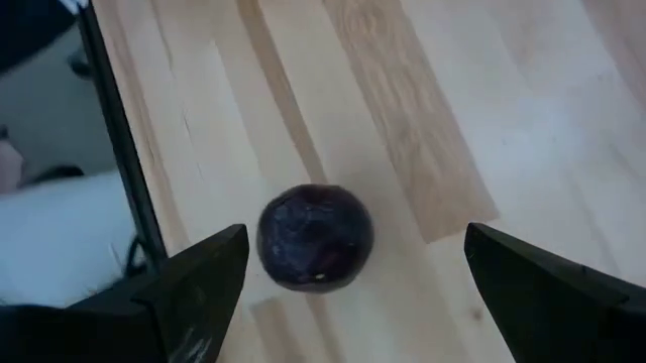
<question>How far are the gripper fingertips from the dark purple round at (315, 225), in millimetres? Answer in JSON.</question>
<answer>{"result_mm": 61}</answer>
